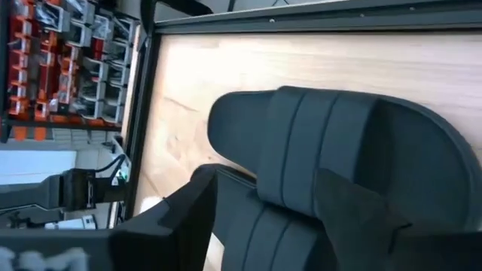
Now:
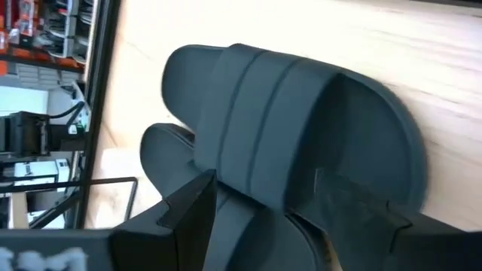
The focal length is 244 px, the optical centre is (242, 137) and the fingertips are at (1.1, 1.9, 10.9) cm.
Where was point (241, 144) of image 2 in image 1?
[301, 171]
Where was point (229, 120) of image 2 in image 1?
[287, 152]
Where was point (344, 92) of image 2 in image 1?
[388, 115]
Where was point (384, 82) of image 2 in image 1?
[421, 102]
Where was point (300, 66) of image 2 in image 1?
[344, 98]
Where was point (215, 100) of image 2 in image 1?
[273, 136]
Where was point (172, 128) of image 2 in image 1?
[220, 167]
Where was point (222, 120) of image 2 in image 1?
[280, 152]
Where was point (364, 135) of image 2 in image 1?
[413, 150]
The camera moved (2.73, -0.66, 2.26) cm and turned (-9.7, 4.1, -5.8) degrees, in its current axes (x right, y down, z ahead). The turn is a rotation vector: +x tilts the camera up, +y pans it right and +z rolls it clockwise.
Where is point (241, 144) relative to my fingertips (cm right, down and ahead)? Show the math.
In image 1: (301, 171)
Lens distortion: small
Corrected for the turn = (301, 171) rotated by (9.7, -4.1, 5.8) degrees = (281, 134)
Shift in x = 281 - 241 = 40 px
Pixels from centre = 281 - 242 = 39 px
Depth = (focal length · move right - pixels from centre · move ahead) / shift = (244 · 2.73 - 39 · 2.26) / 40 = (666.12 - 88.14) / 40 = 577.98 / 40 = 14.4 cm
Right of the camera = (x - centre x) · depth / focal length = (241 - 242) · 14.4 / 244 = -0.1 cm
Down from the camera = (y - centre y) · depth / focal length = (144 - 137) · 14.4 / 244 = 0.4 cm
From the fingertips = (right, down, depth) - fingertips = (-0.1, 0.4, 14.4) - (1.1, 1.9, 10.9) = (-1.2, -1.5, 3.5) cm
Would the fingertips close on that exact spot? no
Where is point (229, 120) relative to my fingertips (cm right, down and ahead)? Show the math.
In image 1: (287, 152)
Lens distortion: small
Corrected for the turn = (287, 152) rotated by (9.7, -4.1, 5.8) degrees = (270, 114)
Shift in x = 270 - 229 = 41 px
Pixels from centre = 270 - 242 = 28 px
Depth = (focal length · move right - pixels from centre · move ahead) / shift = (244 · 2.73 - 28 · 2.26) / 41 = (666.12 - 63.28) / 41 = 602.84 / 41 = 14.7 cm
Right of the camera = (x - centre x) · depth / focal length = (229 - 242) · 14.7 / 244 = -0.8 cm
Down from the camera = (y - centre y) · depth / focal length = (120 - 137) · 14.7 / 244 = -1.0 cm
From the fingertips = (right, down, depth) - fingertips = (-0.8, -1.0, 14.7) - (1.1, 1.9, 10.9) = (-1.9, -2.9, 3.8) cm
Would the fingertips close on that exact spot? no
